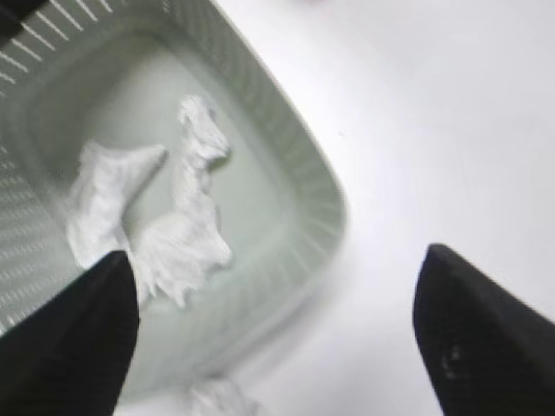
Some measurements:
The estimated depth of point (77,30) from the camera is 13.8 inches.
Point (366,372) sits 12.8 inches from the camera.
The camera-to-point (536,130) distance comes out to 13.5 inches.
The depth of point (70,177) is 13.8 inches.
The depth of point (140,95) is 14.1 inches.
